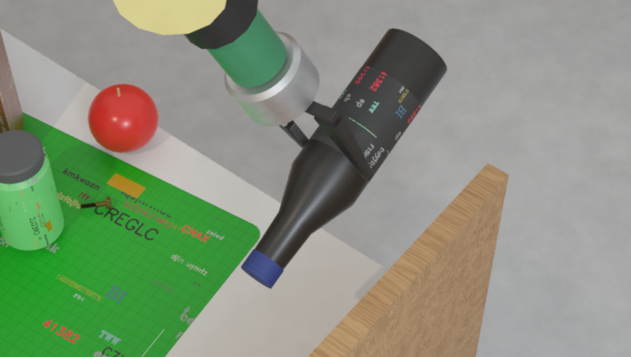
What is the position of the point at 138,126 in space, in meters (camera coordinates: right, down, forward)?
(-0.175, -0.051, 1.215)

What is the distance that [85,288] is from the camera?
1.147 meters

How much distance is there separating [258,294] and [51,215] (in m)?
0.209

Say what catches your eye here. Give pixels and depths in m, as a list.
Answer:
- bolt (98, 204): 1.203 m
- bottle (327, 168): 0.962 m

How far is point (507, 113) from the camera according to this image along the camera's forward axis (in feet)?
6.997

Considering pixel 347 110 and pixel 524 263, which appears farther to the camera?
pixel 524 263

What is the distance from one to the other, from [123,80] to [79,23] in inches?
7.01

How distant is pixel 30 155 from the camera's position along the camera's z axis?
3.614 feet

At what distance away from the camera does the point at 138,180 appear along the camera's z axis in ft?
4.044

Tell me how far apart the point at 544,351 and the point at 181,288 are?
832 millimetres

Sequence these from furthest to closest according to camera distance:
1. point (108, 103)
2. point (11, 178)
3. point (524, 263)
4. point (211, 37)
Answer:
point (524, 263) → point (108, 103) → point (11, 178) → point (211, 37)

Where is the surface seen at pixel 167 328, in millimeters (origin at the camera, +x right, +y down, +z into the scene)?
(-135, 137, 1118)

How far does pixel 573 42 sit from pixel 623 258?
491mm

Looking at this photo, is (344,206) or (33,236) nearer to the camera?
(344,206)

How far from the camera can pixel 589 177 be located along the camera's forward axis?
6.686 ft

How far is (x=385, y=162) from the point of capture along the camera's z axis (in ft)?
6.760

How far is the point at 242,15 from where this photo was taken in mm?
817

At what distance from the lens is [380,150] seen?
0.979 metres
